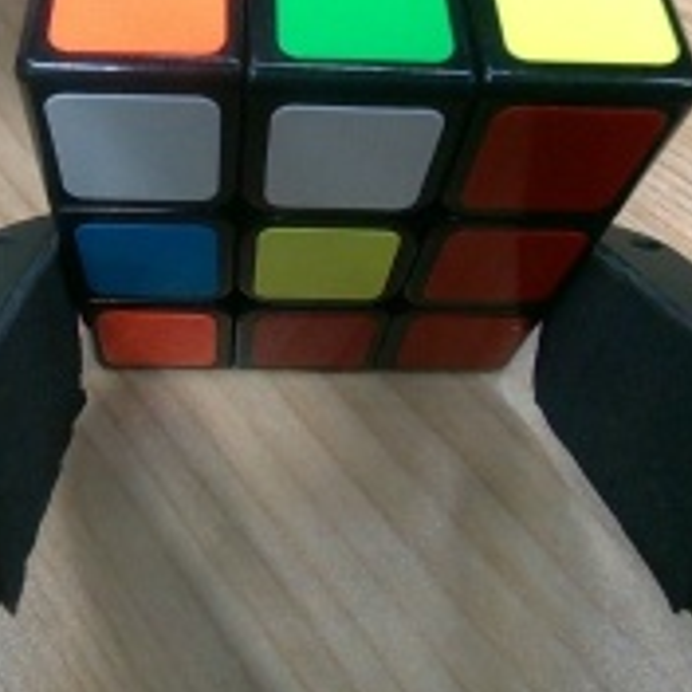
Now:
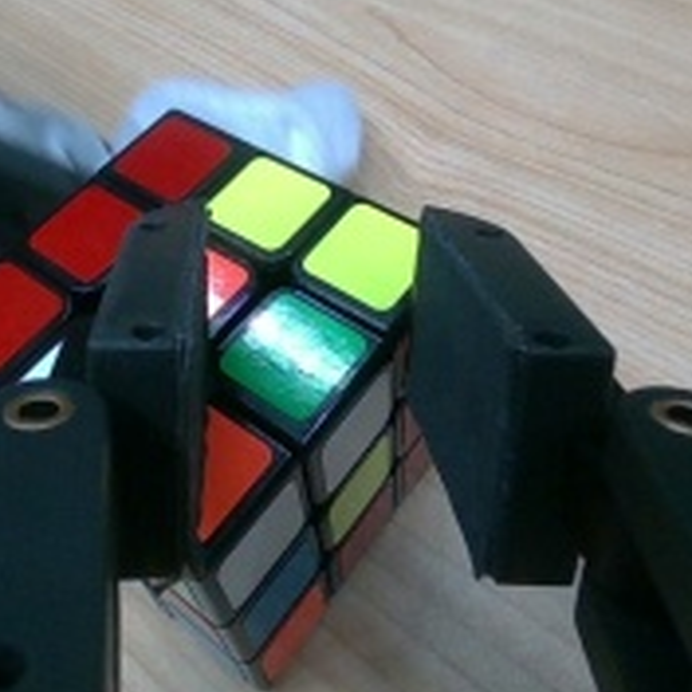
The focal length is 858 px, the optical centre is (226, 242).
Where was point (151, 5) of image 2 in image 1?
out of view
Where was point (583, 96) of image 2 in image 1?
out of view
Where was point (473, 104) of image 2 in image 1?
out of view
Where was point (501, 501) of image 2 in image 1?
on the gripper
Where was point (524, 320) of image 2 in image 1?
on the gripper
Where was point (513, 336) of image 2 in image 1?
on the gripper
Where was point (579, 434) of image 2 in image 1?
on the gripper
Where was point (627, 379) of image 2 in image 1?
out of view
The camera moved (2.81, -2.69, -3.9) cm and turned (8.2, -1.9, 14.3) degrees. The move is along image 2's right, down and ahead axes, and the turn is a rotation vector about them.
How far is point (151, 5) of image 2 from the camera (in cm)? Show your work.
Match in image 1: out of view, so can't triangulate
Depth: about 26.2 cm
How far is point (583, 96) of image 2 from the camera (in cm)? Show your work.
Match in image 1: out of view, so can't triangulate
Depth: about 20.7 cm
